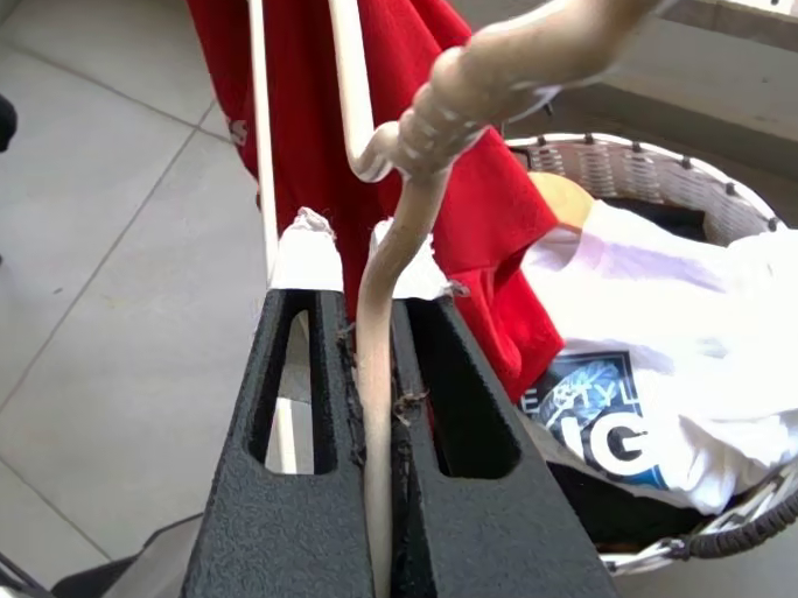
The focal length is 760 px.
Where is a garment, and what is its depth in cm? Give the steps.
Pixel: (733, 335)
Edge pixels: (692, 506), (729, 245)
Apparent size = sqrt((729 - 692)**2 + (506 - 245)**2) = 264 px
Physical size ~ 19.3 cm
Depth = focal length * physical size / apparent size = 760 * 19.3 / 264 = 55.6 cm
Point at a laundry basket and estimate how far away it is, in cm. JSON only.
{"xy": [624, 168], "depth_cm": 65.4}
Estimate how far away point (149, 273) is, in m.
1.197
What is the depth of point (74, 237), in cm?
128.3
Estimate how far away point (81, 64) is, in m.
1.442
